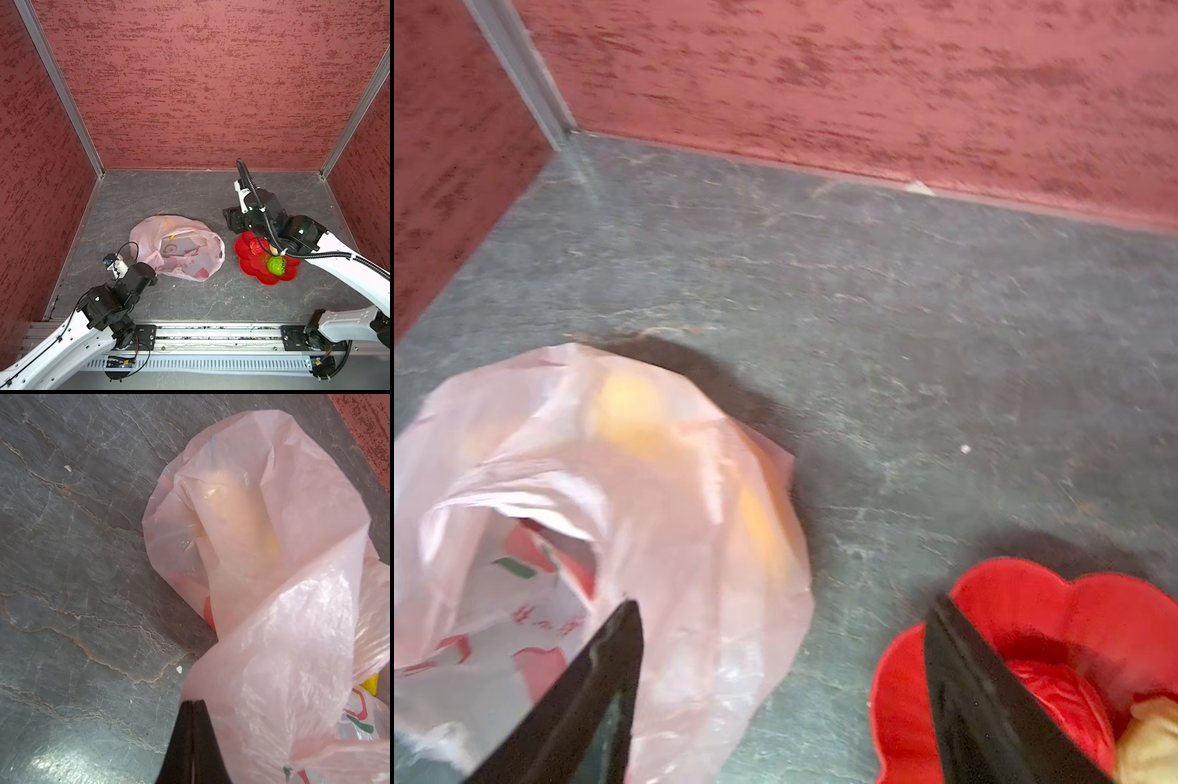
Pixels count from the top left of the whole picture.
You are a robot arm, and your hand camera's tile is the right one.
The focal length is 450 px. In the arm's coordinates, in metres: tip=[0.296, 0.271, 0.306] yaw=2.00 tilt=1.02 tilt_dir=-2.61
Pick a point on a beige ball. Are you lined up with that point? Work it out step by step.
Beige ball: pixel (1172, 746)
Going straight down, the gripper lands at: (839, 654)
Offset right in the image ≈ 0.183 m
Offset up in the image ≈ -0.045 m
Image right, in the arm's axes = (cos(yaw), sin(yaw)) = (cos(2.00), sin(2.00)) = (-0.416, 0.909)
Image up, in the arm's axes = (-sin(yaw), cos(yaw)) = (-0.909, -0.416)
Move = offset right * image right + offset up * image up = 0.183 * (-0.416, 0.909) + (-0.045) * (-0.909, -0.416) = (-0.035, 0.185) m
New position = tip + move = (0.296, 0.271) + (-0.035, 0.185) = (0.261, 0.456) m
Length of the move = sqrt((-0.035)^2 + 0.185^2) = 0.188 m
Lined up (within 0.02 m)? 0.188 >= 0.02, so no
